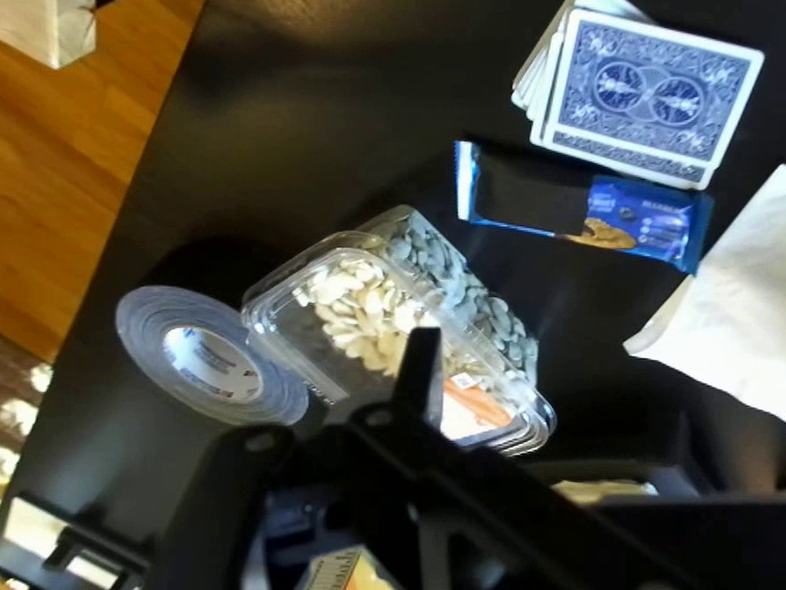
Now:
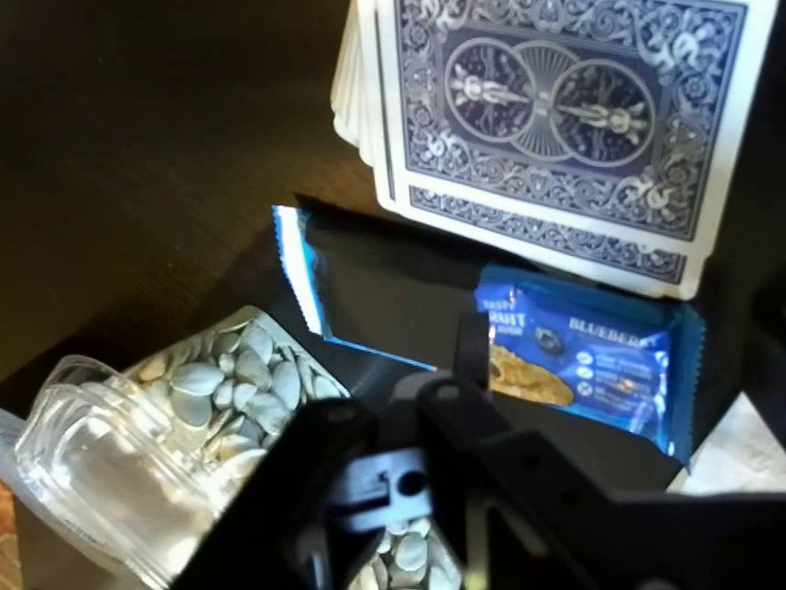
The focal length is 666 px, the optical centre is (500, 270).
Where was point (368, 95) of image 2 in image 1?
[544, 83]
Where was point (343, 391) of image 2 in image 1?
[462, 256]
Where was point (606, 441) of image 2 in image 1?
[639, 273]
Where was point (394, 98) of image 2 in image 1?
[561, 86]
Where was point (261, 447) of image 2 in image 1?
[439, 287]
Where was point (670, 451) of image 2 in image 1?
[683, 269]
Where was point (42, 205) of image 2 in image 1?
[236, 138]
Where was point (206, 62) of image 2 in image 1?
[429, 56]
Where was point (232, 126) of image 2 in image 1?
[435, 93]
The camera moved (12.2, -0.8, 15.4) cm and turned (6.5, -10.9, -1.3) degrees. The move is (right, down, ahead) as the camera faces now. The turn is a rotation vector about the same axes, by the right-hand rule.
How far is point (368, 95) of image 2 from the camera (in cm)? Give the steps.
In image 1: (544, 83)
Lens distortion: small
With the camera's turn undone = (544, 83) rotated by (-6.5, 10.9, 1.3) degrees = (675, 160)
Disparity in x = 675 - 368 = 307 px
Pixels from centre = 675 - 500 = 175 px
Depth = (focal length × move right - pixels from centre × move ahead) / disparity = (666 × 12.2 - 175 × 15.4) / 307 = (8125.2 - 2695) / 307 = 5430.2 / 307 = 17.7 cm
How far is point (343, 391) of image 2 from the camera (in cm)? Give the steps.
In image 1: (462, 256)
Lens distortion: small
With the camera's turn undone = (462, 256) rotated by (-6.5, 10.9, 1.3) degrees = (589, 333)
Disparity in x = 589 - 343 = 246 px
Pixels from centre = 589 - 500 = 89 px
Depth = (focal length × move right - pixels from centre × move ahead) / disparity = (666 × 12.2 - 89 × 15.4) / 246 = (8125.2 - 1370.6) / 246 = 6754.6 / 246 = 27.5 cm
